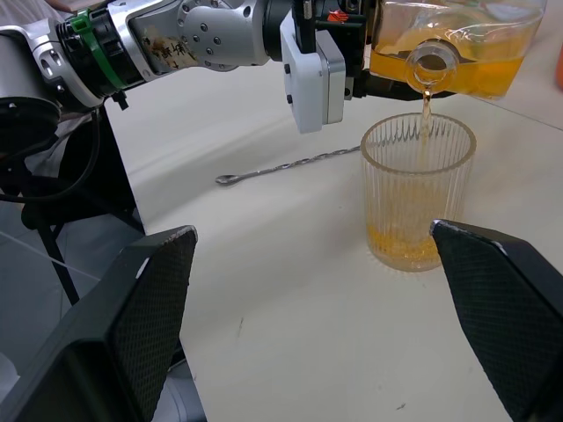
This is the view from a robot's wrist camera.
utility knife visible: no
greater camera distance (point (101, 26), the square bottle located at (457, 48)): point (101, 26)
